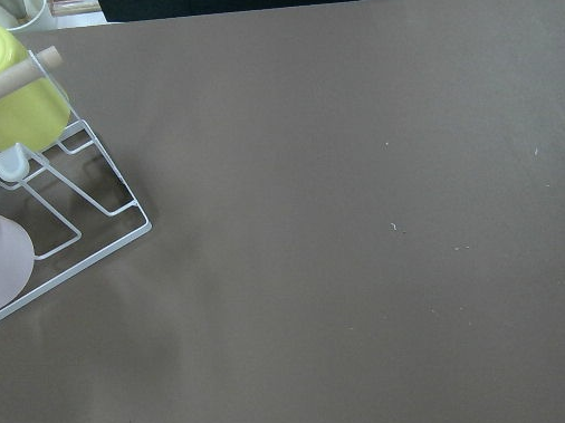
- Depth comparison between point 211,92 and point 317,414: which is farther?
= point 211,92
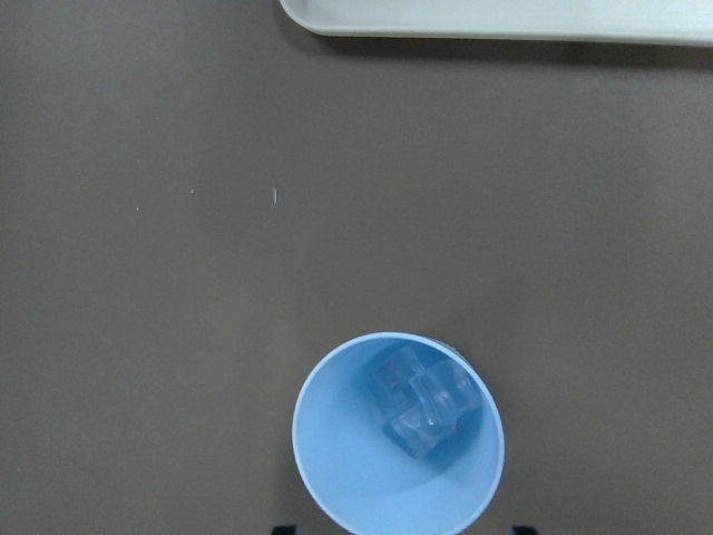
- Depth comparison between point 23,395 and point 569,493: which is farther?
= point 23,395
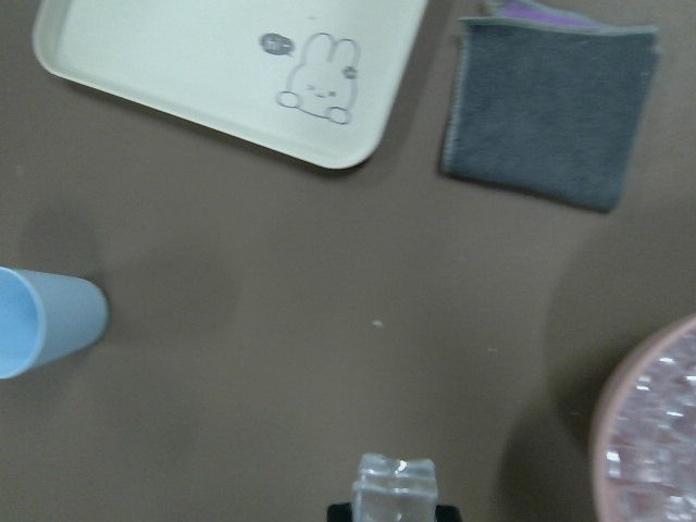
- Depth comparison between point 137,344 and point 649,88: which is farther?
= point 137,344
